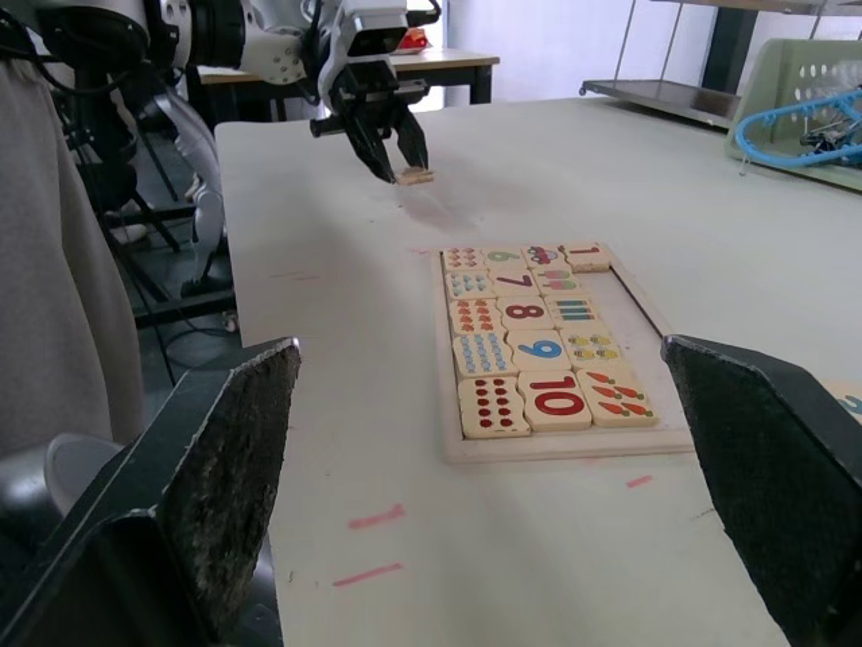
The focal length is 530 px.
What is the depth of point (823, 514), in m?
0.06
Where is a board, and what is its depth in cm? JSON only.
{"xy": [597, 316], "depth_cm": 29.5}
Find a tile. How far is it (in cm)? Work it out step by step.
Location: (555, 405)
Opposite edges: (524, 402), (583, 399)
Apparent size = √((583 - 524)² + (402 - 399)²) = 59 px
True size ≈ 2.7 cm
Depth = focal length × true size / apparent size = 530 × 2.7 / 59 = 24.3 cm
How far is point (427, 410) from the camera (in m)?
0.24
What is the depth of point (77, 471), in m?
0.35
